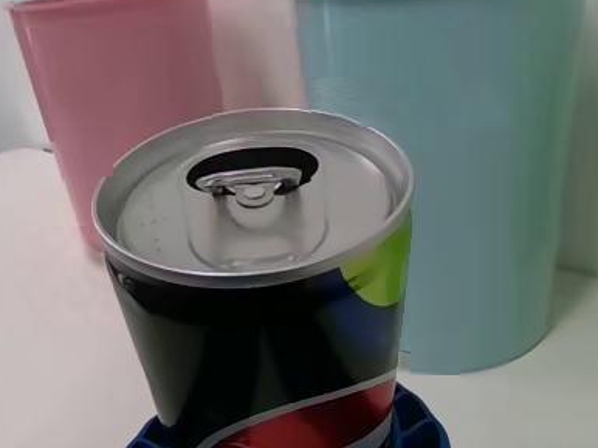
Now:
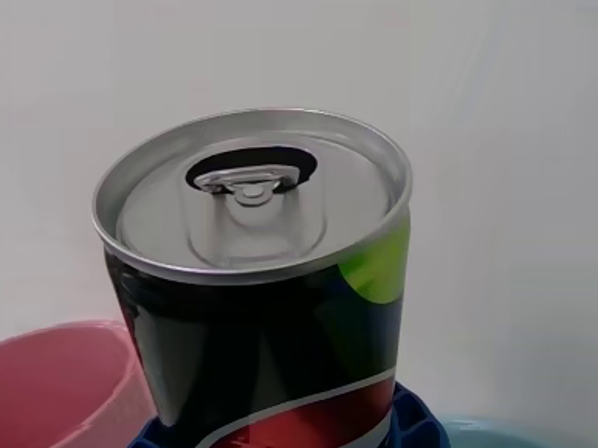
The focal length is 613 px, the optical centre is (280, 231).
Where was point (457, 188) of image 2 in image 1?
out of view
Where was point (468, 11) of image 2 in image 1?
out of view
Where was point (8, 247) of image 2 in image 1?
out of view
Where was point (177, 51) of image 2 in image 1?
out of view
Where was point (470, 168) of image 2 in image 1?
out of view
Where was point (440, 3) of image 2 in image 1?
out of view
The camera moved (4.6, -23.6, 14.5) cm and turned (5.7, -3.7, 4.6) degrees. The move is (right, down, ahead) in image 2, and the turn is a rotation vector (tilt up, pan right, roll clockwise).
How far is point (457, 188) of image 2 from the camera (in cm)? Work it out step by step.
Match in image 1: out of view, so can't triangulate
Estimated depth ≈ 23.7 cm
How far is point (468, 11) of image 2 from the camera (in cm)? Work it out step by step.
Match in image 1: out of view, so can't triangulate
Estimated depth ≈ 20.8 cm
